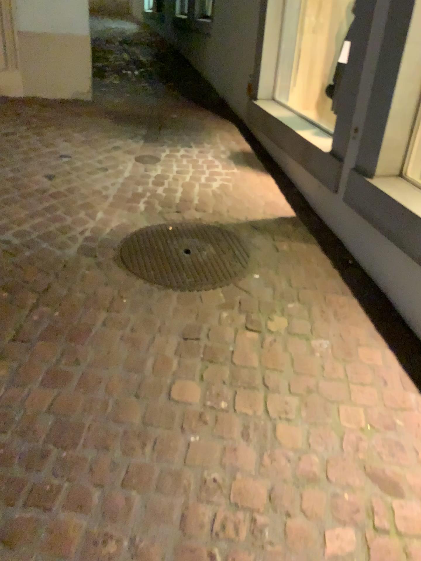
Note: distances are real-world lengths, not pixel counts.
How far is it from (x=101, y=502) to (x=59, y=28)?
4213 millimetres

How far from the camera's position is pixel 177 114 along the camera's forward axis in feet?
15.1

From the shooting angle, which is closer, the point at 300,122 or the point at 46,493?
the point at 46,493

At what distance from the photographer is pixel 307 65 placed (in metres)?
3.96

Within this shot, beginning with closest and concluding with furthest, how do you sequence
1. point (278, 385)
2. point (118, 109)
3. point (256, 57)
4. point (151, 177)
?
point (278, 385), point (151, 177), point (256, 57), point (118, 109)

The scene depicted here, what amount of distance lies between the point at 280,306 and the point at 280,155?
1655 millimetres

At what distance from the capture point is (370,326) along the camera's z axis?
78.0 inches

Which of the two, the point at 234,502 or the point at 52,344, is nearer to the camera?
the point at 234,502

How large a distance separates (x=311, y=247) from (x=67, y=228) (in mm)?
1315

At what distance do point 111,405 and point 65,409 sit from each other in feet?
0.48

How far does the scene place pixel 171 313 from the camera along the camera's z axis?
199 centimetres

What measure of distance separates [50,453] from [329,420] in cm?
88

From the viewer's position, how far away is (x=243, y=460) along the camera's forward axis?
1.40 meters

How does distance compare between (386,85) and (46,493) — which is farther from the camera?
(386,85)

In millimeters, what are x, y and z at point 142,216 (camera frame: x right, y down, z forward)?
(-390, -334, 2734)

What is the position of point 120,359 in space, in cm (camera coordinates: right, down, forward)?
(-33, 31, 174)

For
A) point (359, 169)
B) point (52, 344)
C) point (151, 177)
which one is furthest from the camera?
point (151, 177)

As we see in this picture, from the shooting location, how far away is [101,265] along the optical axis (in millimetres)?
2279

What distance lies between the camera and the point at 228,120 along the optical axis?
4578mm

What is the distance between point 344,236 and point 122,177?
4.99ft

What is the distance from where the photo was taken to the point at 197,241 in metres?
2.54

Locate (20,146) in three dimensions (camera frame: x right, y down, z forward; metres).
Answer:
(-1.35, -0.91, 3.35)

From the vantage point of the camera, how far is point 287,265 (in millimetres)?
2359
